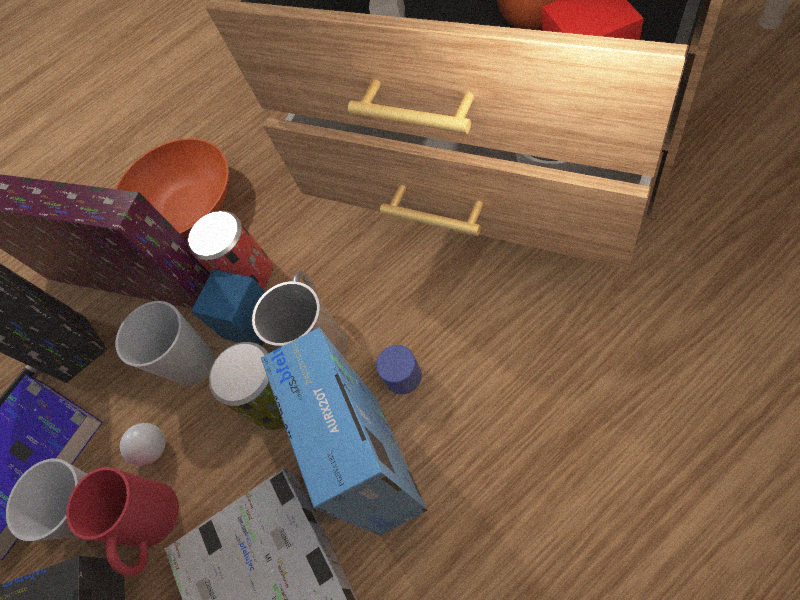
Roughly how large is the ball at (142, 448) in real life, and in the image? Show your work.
Real span ≈ 4.9 cm
Edges: (142, 423), (142, 465)
Span in pixels = 465 − 423 = 42 px
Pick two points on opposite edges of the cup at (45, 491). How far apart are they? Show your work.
Real span ≈ 8.6 cm
Edges: (38, 539), (51, 459)
Span in pixels = √((51 − 38)² + (539 − 459)²) = 81 px
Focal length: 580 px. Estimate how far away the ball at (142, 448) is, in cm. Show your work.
Distance = focal length × real span ÷ span in pixels = 580 × 4.9 ÷ 42 = 67.7 cm
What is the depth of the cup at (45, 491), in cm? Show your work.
Distance = focal length × real span ÷ span in pixels = 580 × 8.6 ÷ 81 = 61.6 cm
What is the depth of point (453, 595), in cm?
58.7
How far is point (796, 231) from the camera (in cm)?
68.6
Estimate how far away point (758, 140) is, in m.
0.75
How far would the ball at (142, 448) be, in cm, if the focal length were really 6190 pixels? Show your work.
Distance = focal length × real span ÷ span in pixels = 6190 × 4.9 ÷ 42 = 722.2 cm
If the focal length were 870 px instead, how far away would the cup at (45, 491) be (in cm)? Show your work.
Distance = focal length × real span ÷ span in pixels = 870 × 8.6 ÷ 81 = 92.4 cm
